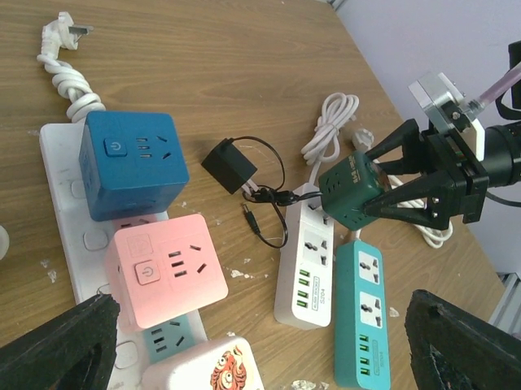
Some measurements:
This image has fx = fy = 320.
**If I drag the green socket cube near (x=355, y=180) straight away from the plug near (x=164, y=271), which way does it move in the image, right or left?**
right

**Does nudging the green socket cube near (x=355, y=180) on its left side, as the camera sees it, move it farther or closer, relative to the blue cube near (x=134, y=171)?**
farther

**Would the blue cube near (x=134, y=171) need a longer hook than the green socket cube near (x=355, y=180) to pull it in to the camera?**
no

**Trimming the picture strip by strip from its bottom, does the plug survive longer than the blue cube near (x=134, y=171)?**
no

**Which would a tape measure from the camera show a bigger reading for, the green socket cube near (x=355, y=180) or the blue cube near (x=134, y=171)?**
the green socket cube

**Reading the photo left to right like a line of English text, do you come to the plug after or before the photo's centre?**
before

